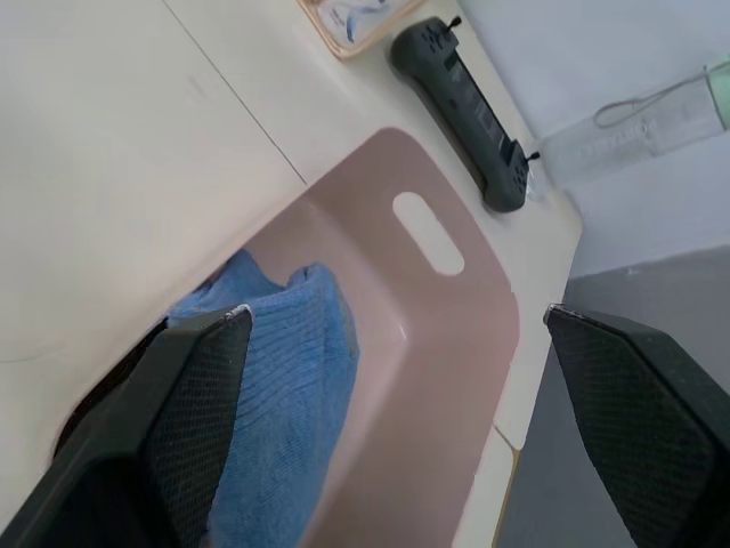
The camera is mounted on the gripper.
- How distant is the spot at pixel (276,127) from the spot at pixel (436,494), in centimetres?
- 25.1 centimetres
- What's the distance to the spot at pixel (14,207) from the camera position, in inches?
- 7.7 inches
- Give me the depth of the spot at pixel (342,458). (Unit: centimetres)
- 27.7 centimetres
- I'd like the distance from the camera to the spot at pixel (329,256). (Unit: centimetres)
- 31.1 centimetres
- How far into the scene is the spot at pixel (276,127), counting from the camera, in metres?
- 0.311 metres
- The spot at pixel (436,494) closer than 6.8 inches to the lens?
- No
